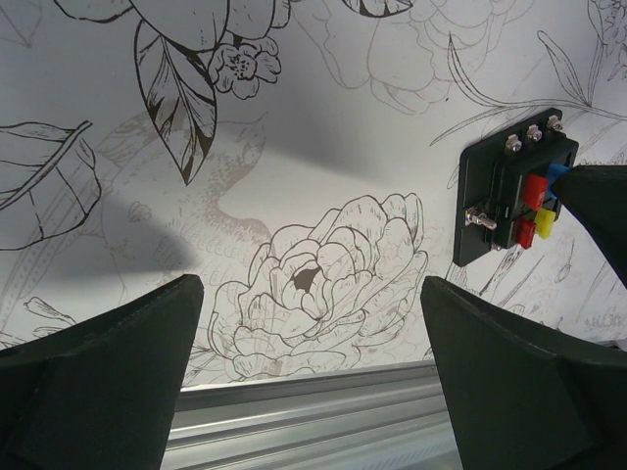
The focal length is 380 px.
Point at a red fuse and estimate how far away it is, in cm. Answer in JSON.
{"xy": [536, 185], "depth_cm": 19.9}
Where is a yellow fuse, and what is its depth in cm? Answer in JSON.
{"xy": [545, 217], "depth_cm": 22.2}
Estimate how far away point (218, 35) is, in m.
0.119
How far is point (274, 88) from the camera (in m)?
0.136
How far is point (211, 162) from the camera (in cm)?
14.0
